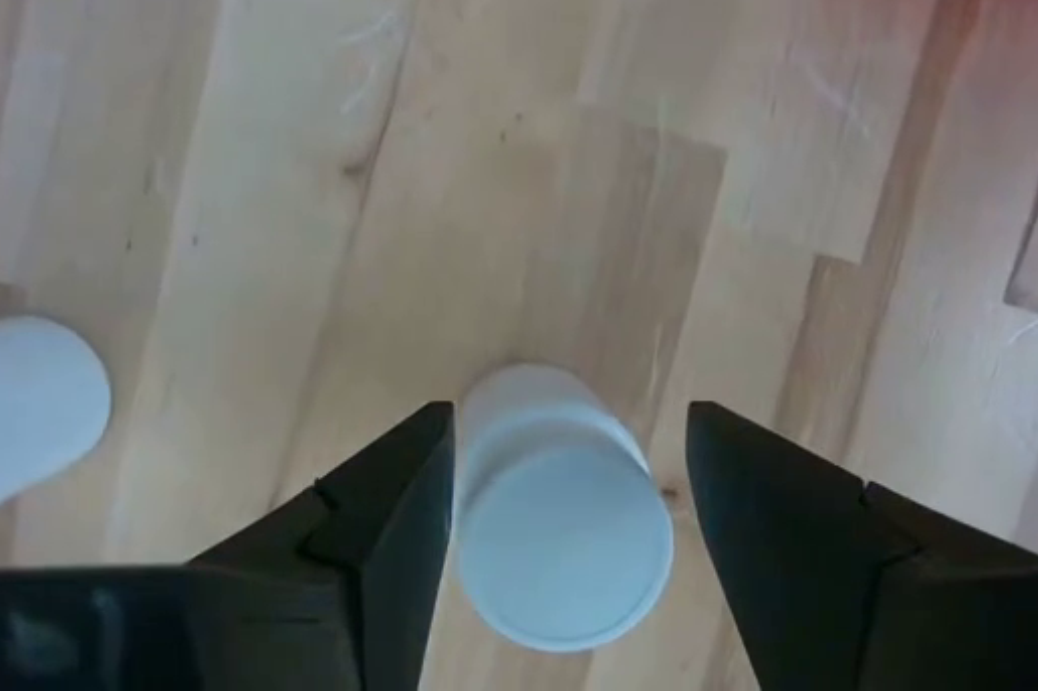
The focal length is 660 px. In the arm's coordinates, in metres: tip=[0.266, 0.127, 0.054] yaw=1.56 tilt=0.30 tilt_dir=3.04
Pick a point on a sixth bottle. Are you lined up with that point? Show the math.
Sixth bottle: pixel (559, 530)
Going straight down, the gripper lands at: (590, 438)
Offset right in the picture ≈ -0.006 m
Offset up in the picture ≈ -0.010 m
Picture right, in the arm's axes = (cos(yaw), sin(yaw)) = (cos(1.56), sin(1.56)) = (0.011, 1.000)
Picture up, in the arm's axes = (-sin(yaw), cos(yaw)) = (-1.000, 0.011)
Move = offset right * picture right + offset up * picture up = -0.006 * (0.011, 1.000) + (-0.010) * (-1.000, 0.011) = (0.010, -0.006) m
Target = tip + move = (0.266, 0.127) + (0.010, -0.006) = (0.276, 0.121) m
Distance to move = sqrt(0.010^2 + (-0.006)^2) = 0.012 m
Lined up (within 0.02 m)? 0.012 < 0.02, so yes
